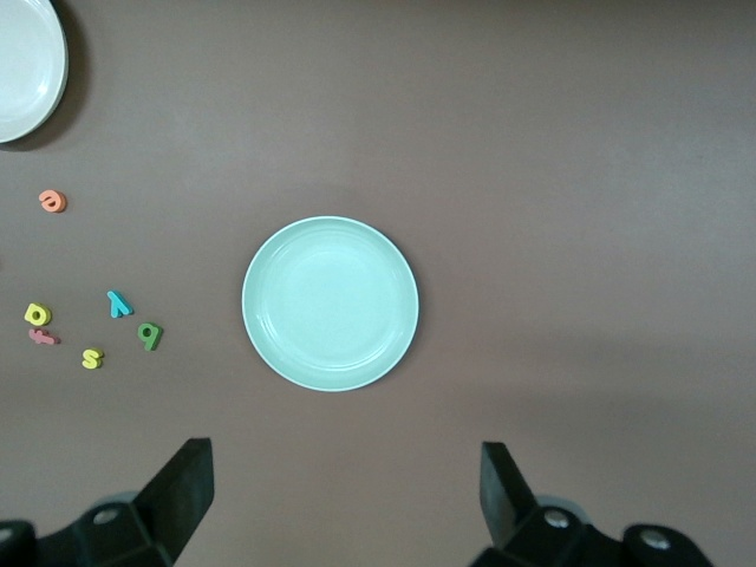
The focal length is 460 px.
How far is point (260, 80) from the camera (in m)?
0.509
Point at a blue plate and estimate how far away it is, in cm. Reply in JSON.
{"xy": [328, 292], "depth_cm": 52.9}
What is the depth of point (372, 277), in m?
0.521
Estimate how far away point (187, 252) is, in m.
0.542
